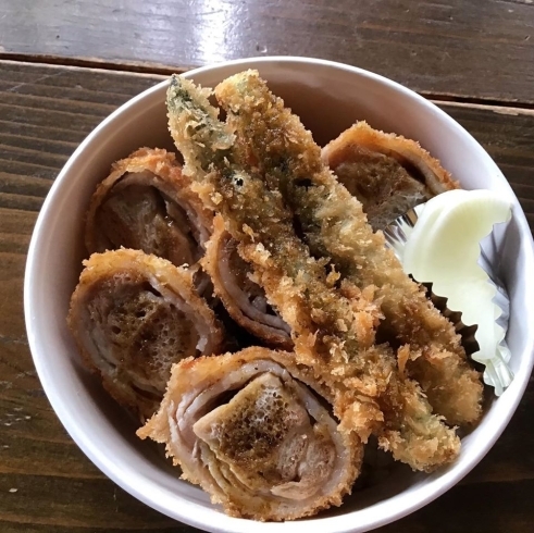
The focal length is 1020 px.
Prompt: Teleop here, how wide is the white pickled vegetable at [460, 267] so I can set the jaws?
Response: 3 centimeters

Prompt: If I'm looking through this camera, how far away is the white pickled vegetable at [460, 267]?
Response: 26 centimeters

